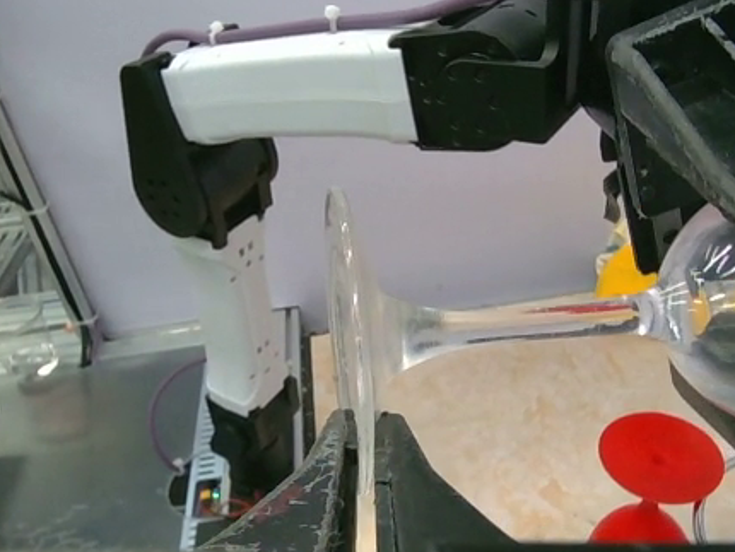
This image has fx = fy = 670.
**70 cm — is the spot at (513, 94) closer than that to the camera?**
yep

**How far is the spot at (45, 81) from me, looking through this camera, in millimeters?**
782 mm

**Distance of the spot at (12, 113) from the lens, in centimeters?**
79.6 cm

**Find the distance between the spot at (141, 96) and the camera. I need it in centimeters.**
44.4 cm

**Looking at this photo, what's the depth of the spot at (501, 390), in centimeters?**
80.1 cm

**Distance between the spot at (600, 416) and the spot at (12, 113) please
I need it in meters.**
0.761 m

